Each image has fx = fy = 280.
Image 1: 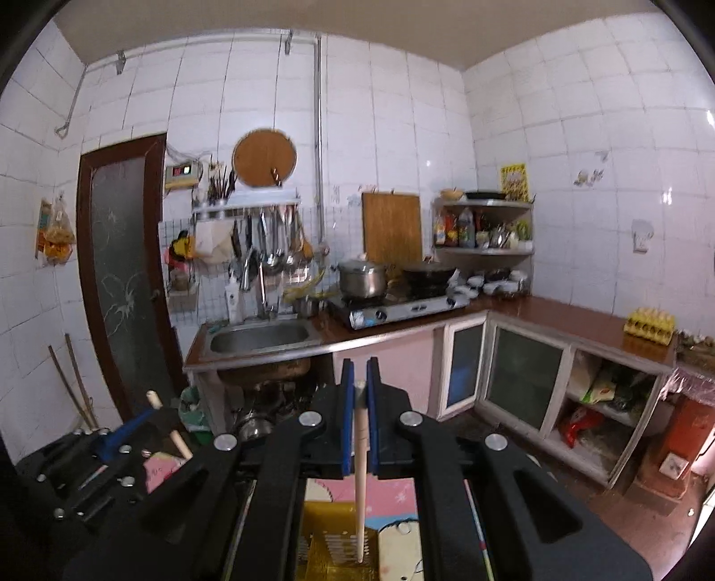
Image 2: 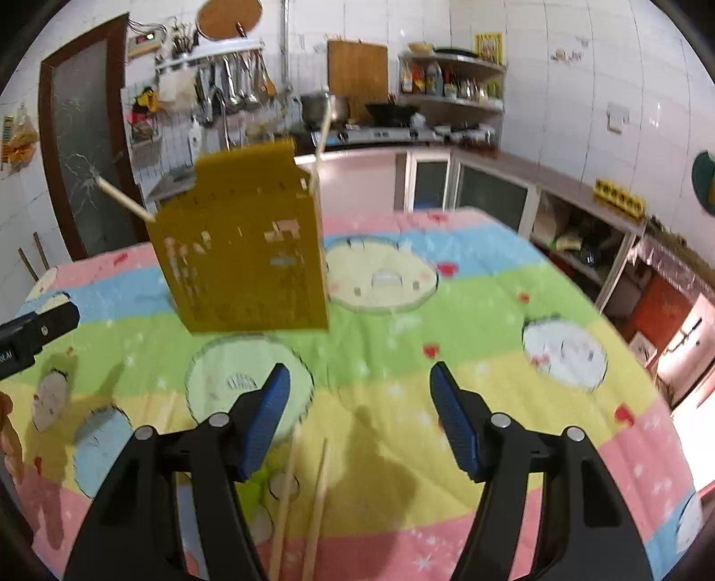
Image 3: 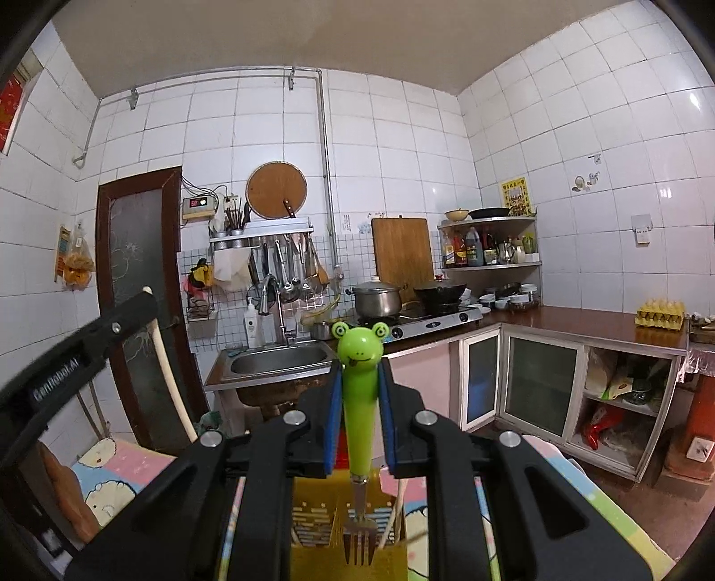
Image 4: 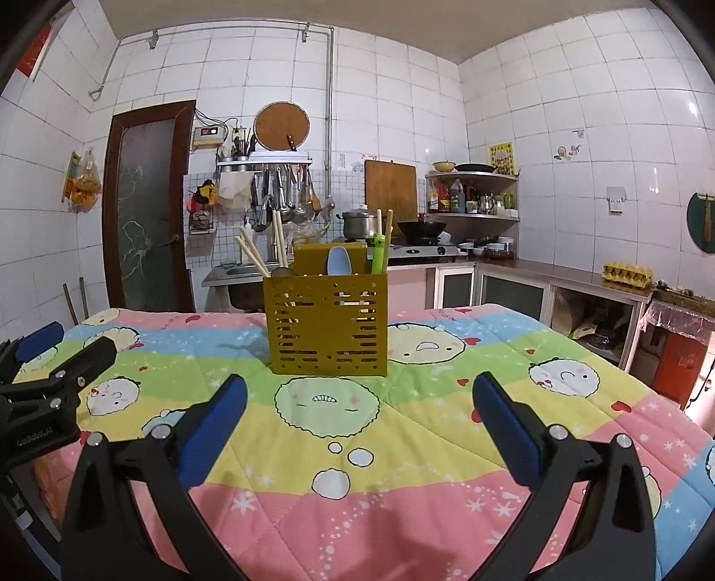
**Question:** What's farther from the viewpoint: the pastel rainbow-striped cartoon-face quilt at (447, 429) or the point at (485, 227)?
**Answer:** the point at (485, 227)

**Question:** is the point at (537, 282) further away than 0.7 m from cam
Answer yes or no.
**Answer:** yes

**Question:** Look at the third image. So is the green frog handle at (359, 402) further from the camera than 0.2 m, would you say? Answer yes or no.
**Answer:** no

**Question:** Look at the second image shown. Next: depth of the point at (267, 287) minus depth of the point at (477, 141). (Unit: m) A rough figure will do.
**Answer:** -1.2 m

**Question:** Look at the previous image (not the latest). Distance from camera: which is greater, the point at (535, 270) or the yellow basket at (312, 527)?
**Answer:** the point at (535, 270)

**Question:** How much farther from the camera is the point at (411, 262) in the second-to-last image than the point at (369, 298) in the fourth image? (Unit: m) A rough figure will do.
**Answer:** 1.5 m

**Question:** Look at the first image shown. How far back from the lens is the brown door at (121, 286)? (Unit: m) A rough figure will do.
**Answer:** 1.2 m

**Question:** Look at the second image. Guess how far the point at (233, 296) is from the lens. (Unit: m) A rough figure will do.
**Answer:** 0.2 m

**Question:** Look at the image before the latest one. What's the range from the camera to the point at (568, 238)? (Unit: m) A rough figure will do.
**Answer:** 1.4 m

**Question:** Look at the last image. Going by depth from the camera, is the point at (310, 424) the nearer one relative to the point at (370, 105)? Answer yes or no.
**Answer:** yes

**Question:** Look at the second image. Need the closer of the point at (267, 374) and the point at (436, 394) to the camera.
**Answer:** the point at (436, 394)

